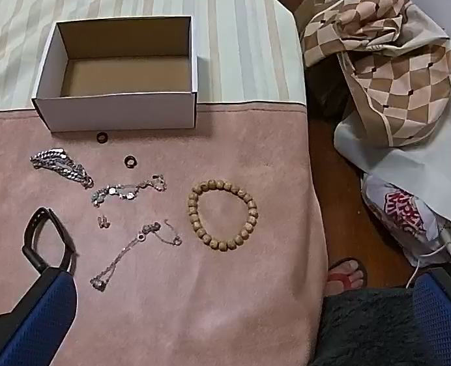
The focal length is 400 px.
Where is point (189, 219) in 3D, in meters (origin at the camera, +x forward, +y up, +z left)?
(0.422, -0.038, 0.038)

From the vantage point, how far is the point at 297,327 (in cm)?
38.3

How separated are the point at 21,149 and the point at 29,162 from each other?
0.076 feet

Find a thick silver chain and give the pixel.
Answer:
[61, 166]

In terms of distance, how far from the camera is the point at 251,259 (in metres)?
0.409

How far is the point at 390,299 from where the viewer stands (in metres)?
0.348

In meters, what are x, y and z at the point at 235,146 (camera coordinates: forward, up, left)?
(0.463, 0.042, -0.012)

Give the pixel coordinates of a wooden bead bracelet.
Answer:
[223, 213]

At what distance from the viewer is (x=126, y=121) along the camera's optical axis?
0.445 metres

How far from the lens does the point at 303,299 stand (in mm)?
401

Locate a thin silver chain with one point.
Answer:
(141, 236)

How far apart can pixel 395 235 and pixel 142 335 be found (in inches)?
25.31

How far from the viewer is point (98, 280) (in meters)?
0.380

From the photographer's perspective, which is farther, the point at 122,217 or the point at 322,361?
the point at 122,217

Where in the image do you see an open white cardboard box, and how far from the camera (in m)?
(121, 79), 0.487 m

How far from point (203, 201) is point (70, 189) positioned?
0.150 meters

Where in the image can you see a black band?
(48,237)

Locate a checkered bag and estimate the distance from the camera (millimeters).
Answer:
(399, 65), 827 millimeters

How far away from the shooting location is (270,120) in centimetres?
48.1

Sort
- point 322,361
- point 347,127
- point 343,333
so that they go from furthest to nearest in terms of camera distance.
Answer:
1. point 347,127
2. point 343,333
3. point 322,361

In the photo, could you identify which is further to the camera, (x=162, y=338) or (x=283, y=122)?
(x=283, y=122)

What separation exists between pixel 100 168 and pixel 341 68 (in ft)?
2.071

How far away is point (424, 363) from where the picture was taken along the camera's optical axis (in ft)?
0.902
